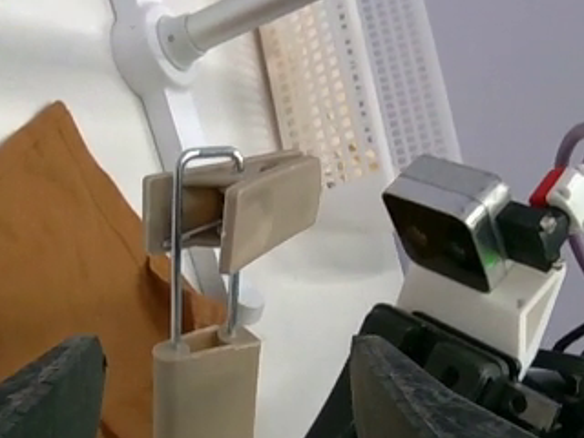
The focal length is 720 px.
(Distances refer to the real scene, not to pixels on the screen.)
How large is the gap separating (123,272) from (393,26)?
52.3 centimetres

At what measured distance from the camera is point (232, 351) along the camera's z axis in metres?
0.181

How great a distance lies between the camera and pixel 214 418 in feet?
0.601

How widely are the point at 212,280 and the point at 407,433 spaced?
34.5 cm

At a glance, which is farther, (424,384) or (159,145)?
(159,145)

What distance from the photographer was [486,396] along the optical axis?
0.236 m

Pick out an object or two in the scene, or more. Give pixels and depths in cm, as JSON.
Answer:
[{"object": "underwear", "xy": [11, 260], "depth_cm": 32.6}]

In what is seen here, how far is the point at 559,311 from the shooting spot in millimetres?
817

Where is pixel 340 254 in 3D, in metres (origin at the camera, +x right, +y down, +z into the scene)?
(0.046, 0.035, 0.690)

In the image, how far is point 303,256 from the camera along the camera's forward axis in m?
0.618

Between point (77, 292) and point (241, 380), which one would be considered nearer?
point (241, 380)

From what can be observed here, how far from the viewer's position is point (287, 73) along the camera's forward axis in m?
0.622

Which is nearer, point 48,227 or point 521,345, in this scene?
point 521,345

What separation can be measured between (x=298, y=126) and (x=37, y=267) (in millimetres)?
319

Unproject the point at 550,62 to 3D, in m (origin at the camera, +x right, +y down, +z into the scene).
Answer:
(0.284, -0.171, 0.816)

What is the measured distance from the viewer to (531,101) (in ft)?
2.708

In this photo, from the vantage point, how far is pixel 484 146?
0.851 meters
